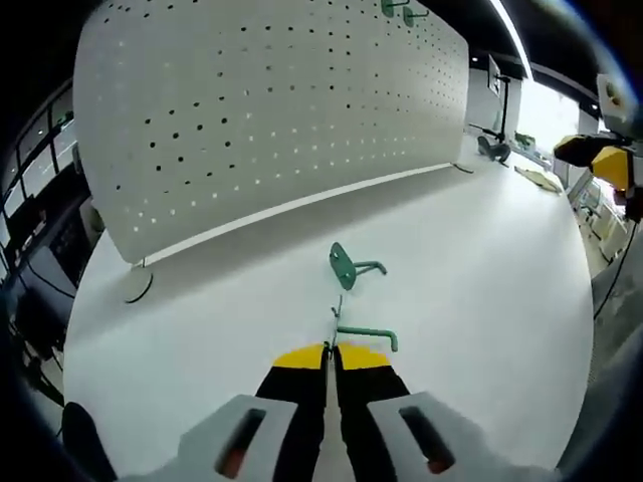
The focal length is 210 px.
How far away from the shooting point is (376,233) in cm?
22.7

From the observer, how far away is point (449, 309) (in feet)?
0.480

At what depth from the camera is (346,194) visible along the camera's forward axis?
0.303 m

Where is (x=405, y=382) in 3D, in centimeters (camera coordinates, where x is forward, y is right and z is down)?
(10.7, 4.9, 8.6)

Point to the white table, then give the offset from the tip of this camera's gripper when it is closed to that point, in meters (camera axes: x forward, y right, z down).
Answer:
(482, 282), offset (0.040, 0.155, -0.014)

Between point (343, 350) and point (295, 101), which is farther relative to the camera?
point (295, 101)

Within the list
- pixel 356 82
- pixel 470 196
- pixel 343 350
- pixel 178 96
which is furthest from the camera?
pixel 470 196

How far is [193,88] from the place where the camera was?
128 mm

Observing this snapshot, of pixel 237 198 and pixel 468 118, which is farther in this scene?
pixel 468 118

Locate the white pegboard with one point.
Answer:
(271, 110)

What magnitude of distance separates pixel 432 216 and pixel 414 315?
16.1cm

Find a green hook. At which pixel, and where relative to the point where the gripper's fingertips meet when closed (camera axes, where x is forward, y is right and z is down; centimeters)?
[367, 331], offset (0.8, 3.0, 0.7)

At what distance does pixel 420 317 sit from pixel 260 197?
0.210 metres

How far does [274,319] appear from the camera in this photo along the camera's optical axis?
0.482 ft

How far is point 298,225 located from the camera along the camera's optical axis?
0.241 m

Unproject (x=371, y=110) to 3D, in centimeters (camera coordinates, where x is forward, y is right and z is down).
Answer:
(25.2, 6.3, -19.0)

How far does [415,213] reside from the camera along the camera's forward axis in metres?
0.261

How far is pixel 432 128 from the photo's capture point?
34.1 cm

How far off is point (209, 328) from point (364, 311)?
0.394 ft

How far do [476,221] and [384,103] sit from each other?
0.218 metres
